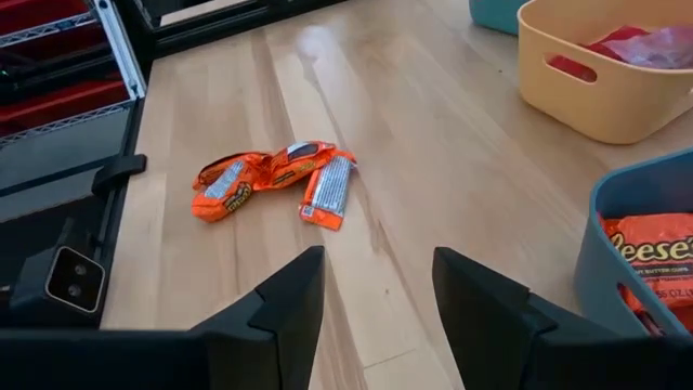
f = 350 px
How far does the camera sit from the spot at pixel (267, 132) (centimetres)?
39.0 cm.
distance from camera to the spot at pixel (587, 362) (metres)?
0.048 m.
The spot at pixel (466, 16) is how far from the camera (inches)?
18.7 in.
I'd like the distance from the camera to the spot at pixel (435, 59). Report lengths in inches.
16.7 in.
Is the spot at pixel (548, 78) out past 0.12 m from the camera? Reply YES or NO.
YES.
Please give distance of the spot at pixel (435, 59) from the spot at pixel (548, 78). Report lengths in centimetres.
15.8 cm.
